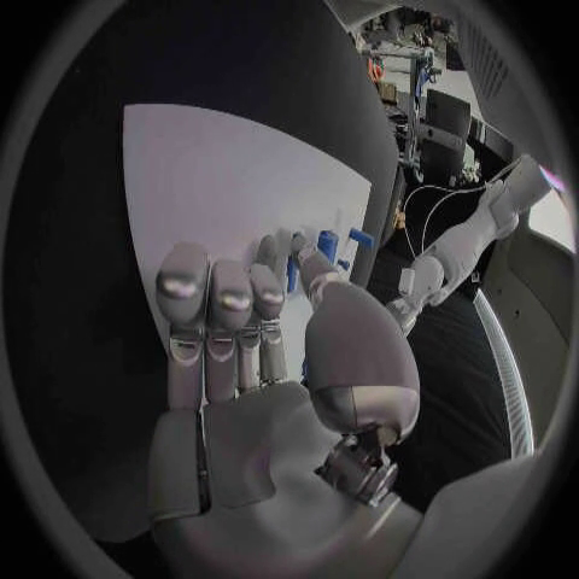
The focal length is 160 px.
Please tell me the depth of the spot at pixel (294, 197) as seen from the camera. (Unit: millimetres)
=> about 137 mm
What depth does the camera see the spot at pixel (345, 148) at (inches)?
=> about 7.0 in
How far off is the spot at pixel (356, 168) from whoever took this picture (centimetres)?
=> about 22.1 cm
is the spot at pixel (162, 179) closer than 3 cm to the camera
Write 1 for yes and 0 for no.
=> 0
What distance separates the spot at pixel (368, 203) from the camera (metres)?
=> about 0.317 m
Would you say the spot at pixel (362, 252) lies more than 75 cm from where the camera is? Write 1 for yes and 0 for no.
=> 0
